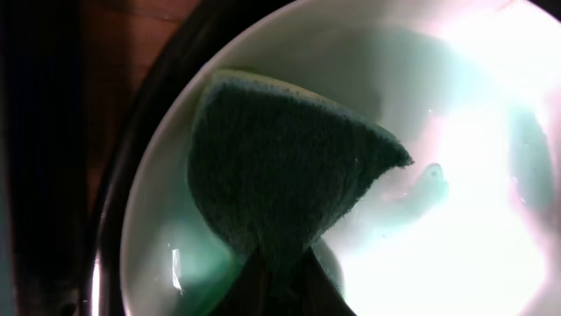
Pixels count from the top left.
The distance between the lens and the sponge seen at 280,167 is 83 millimetres.
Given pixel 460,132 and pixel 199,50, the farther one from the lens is pixel 460,132.
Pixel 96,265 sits 96 millimetres from the camera.
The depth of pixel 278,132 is 83 millimetres.
